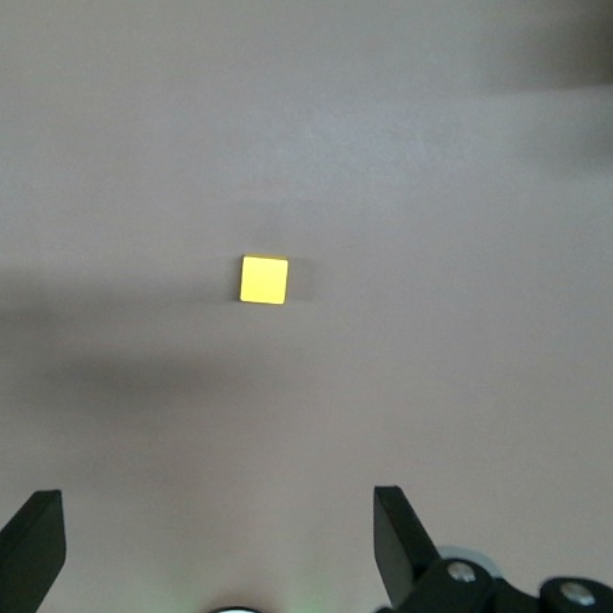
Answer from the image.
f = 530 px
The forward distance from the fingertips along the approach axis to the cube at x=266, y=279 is 423 millimetres.
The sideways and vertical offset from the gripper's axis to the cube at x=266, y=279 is 28 millimetres to the right and 40 millimetres up.
